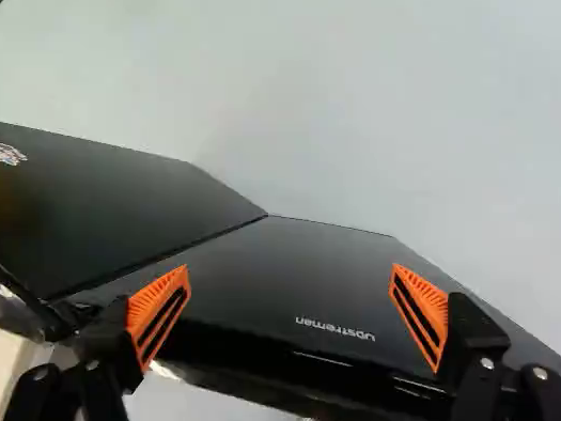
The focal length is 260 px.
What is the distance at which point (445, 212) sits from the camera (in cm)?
88.0

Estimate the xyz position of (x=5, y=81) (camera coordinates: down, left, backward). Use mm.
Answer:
(-606, 1292, -1200)

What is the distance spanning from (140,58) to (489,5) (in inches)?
50.51

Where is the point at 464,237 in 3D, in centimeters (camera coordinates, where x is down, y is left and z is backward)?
(9.6, -64.3, -87.3)

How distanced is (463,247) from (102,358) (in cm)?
105.3

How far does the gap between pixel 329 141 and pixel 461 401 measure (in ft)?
2.977

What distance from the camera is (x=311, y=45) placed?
920 millimetres

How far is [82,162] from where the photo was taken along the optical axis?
18.64 inches

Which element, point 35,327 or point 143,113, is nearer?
point 35,327

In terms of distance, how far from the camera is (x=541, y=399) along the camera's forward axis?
0.279 ft

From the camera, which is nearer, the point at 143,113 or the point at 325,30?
the point at 325,30

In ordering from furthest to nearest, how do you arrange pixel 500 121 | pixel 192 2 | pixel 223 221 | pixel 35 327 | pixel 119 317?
1. pixel 192 2
2. pixel 500 121
3. pixel 223 221
4. pixel 35 327
5. pixel 119 317

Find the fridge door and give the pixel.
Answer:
(304, 267)

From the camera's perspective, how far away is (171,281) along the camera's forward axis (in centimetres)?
15.9

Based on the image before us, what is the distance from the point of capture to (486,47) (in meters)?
0.823

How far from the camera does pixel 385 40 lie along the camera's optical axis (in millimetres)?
876

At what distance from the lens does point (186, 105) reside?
1.028 metres

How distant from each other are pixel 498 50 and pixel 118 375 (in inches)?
48.05
